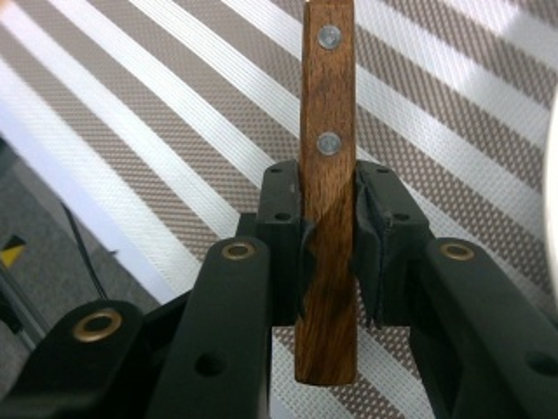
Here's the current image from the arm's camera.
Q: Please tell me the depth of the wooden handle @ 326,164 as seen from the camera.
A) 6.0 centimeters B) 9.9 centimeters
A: B)
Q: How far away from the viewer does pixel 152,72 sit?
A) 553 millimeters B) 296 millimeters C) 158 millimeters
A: C)
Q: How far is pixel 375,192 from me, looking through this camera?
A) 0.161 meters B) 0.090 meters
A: B)
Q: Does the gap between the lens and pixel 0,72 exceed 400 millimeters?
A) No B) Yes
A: A)
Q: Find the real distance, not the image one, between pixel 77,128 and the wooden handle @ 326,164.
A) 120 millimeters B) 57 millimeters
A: A)
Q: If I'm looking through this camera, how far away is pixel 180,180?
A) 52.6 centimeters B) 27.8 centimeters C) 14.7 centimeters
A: C)
